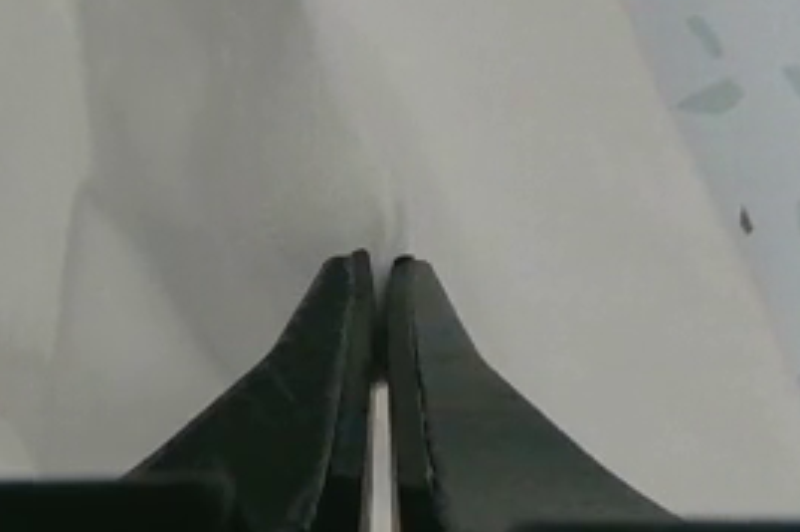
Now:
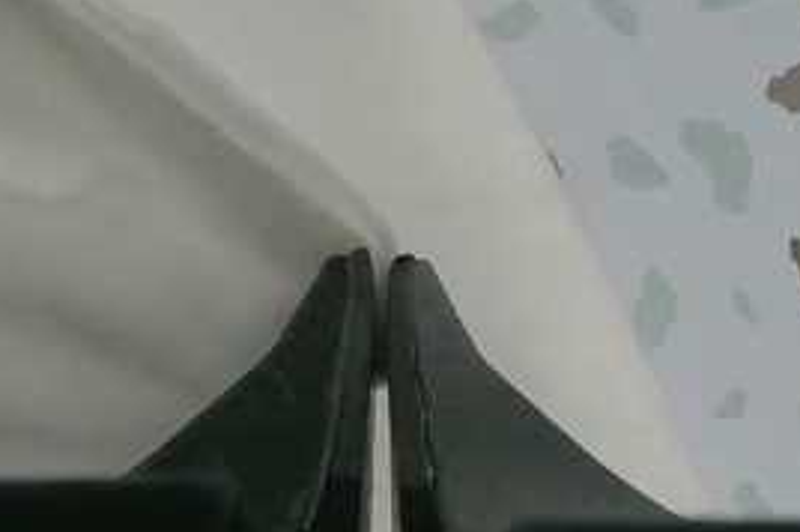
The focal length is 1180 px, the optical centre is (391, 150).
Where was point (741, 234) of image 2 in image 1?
out of view
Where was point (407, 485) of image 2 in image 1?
on the gripper
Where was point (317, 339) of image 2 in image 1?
on the gripper
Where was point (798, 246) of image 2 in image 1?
out of view
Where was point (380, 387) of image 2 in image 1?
on the gripper
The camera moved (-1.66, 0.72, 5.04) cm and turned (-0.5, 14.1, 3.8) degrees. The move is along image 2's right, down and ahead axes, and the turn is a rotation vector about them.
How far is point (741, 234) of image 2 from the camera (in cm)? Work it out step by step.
Match in image 1: out of view, so can't triangulate
Depth ≈ 23.8 cm
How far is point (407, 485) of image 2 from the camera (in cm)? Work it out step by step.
Match in image 1: it moves with the camera, so can't triangulate
Depth ≈ 8.0 cm
